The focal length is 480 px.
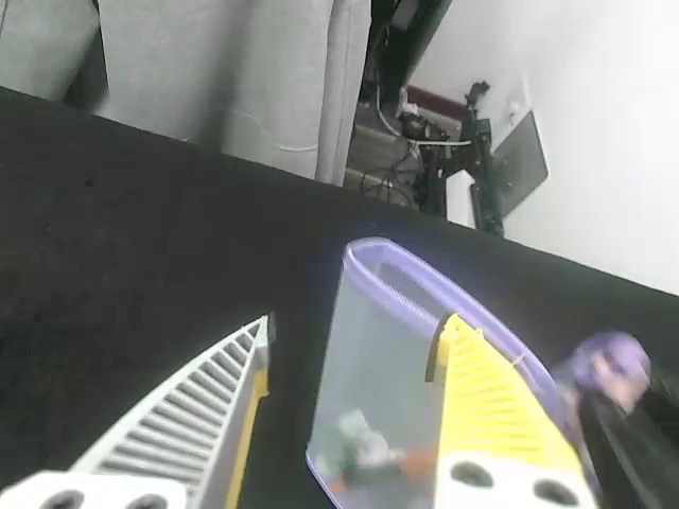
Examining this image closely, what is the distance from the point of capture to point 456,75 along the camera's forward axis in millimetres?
1557

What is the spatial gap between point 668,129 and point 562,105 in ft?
1.156

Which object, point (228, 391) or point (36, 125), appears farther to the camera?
point (36, 125)

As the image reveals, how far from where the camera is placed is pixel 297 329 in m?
0.439

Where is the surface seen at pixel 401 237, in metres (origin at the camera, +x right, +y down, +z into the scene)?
(0.082, -0.012, 0.531)

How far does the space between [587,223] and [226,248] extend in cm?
86.3

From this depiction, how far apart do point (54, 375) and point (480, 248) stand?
435 millimetres

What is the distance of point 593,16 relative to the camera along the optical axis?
1127mm

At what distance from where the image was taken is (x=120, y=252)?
43.1 cm

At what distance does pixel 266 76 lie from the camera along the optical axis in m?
0.574

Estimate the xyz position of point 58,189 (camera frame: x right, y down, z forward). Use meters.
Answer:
(-0.247, -0.054, 0.447)

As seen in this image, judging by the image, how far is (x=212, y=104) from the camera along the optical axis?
23.93 inches

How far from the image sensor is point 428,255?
52.7 centimetres

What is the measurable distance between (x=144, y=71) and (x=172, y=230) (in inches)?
8.71

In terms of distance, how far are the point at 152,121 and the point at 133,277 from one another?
0.269 metres

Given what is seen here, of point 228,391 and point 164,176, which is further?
point 164,176

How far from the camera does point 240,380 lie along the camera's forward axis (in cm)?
10.4

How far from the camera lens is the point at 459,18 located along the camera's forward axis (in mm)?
1410

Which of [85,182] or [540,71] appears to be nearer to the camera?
[85,182]

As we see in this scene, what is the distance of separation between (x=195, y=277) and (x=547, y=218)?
3.201 feet

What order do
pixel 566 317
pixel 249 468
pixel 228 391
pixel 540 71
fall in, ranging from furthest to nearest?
pixel 540 71 → pixel 566 317 → pixel 249 468 → pixel 228 391

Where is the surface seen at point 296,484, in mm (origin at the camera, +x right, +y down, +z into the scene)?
(-23, 180, 370)

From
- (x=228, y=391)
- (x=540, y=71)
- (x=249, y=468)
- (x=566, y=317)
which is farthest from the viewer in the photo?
(x=540, y=71)
